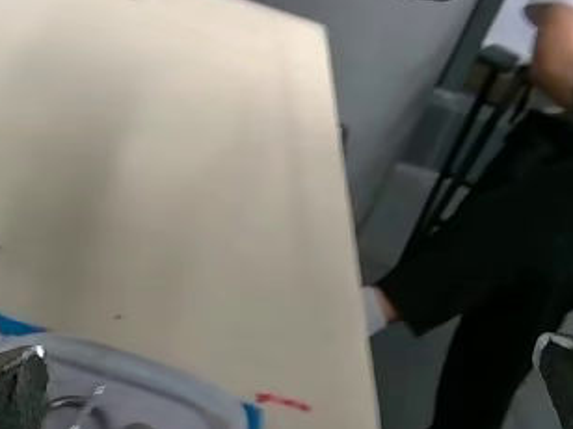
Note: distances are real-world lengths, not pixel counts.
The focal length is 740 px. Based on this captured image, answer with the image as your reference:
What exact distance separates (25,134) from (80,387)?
0.583 ft

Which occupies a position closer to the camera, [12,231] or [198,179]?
[12,231]

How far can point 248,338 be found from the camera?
0.888ft

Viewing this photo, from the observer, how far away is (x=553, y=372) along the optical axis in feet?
0.334

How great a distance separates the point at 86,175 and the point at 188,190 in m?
0.050

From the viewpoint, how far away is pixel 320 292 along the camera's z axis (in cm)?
31.6

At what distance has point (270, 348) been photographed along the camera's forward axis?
0.271 metres

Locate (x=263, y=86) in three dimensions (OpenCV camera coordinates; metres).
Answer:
(-0.017, -0.086, 0.509)

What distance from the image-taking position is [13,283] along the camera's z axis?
0.840ft

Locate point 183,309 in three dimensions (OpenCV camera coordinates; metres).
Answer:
(-0.039, 0.036, 0.275)

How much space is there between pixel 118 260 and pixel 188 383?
0.072m

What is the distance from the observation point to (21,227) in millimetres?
289

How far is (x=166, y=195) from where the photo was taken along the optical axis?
0.349 metres

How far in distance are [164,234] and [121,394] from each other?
0.107 m

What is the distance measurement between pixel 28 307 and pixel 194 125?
200 millimetres

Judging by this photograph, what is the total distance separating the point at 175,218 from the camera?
332 mm

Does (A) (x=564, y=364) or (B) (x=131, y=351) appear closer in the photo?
(A) (x=564, y=364)

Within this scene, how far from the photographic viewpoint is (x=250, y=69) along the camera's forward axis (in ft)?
1.739

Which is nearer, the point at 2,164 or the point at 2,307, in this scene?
the point at 2,307

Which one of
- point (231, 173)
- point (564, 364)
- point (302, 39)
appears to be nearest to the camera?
point (564, 364)

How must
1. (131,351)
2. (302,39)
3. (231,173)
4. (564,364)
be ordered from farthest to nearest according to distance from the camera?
(302,39)
(231,173)
(131,351)
(564,364)

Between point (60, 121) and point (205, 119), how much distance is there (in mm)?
91

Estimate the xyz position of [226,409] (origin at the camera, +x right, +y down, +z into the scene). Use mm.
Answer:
(-20, 64, 234)
